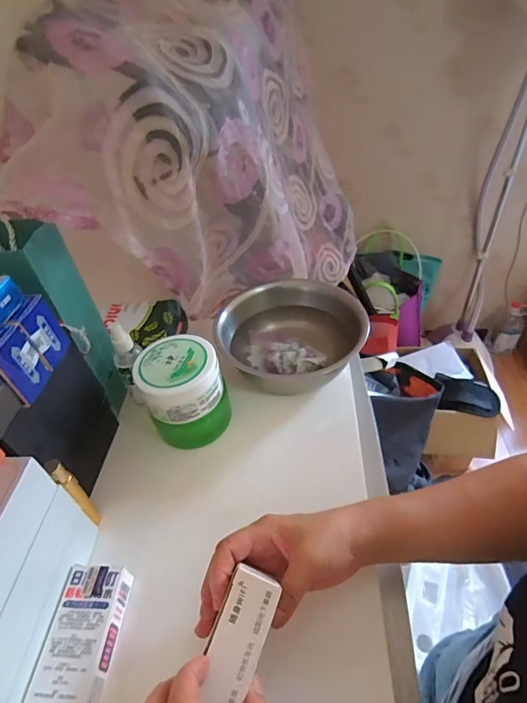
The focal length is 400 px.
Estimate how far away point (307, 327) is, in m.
0.542
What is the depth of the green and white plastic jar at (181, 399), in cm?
49.4
